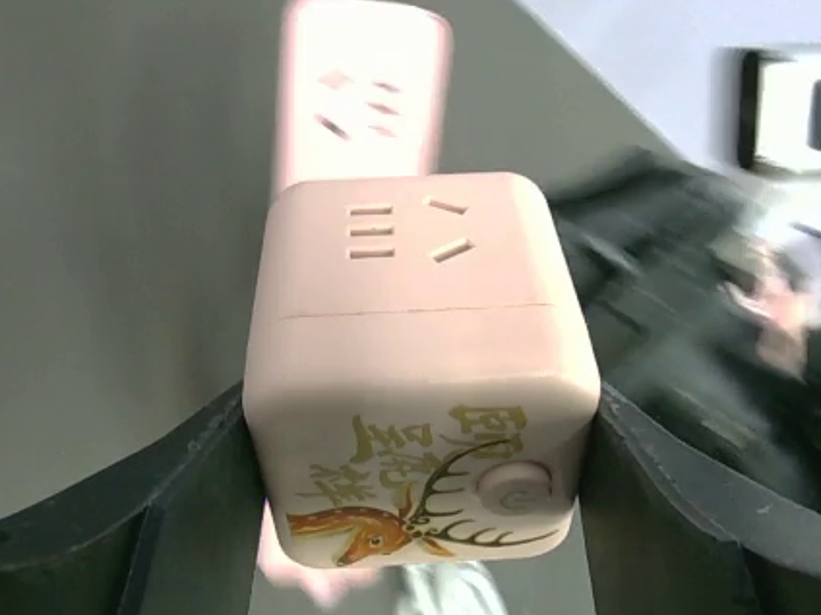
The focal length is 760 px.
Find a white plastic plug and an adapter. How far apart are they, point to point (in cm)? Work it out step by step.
White plastic plug: pixel (364, 62), depth ≈ 21.5 cm
Adapter: pixel (421, 378), depth ≈ 11.4 cm
Difference in the image plane ≈ 8.1 cm
Depth difference = 21.5 - 11.4 = 10.1 cm
Total distance = √(difference in the image plane² + depth difference²) = √(8.1² + 10.1²) = 12.9 cm
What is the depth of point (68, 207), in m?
0.298
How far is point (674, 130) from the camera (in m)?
0.644
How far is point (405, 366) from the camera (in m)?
0.115
